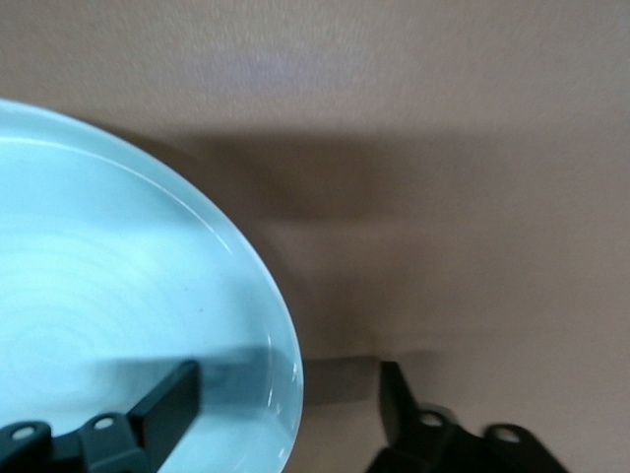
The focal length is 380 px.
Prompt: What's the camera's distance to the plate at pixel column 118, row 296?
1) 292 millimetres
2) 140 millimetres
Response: 2) 140 millimetres

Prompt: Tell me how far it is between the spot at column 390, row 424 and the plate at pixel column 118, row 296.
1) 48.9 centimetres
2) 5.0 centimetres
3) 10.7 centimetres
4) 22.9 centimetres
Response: 3) 10.7 centimetres

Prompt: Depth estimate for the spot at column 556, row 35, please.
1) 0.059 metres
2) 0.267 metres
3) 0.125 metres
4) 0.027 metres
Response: 3) 0.125 metres

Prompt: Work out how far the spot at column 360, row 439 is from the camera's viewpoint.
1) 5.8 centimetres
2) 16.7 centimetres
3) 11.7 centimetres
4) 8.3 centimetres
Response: 2) 16.7 centimetres

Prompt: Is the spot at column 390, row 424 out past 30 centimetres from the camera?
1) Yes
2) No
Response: 2) No

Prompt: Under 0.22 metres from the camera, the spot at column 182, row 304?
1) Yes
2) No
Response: 1) Yes

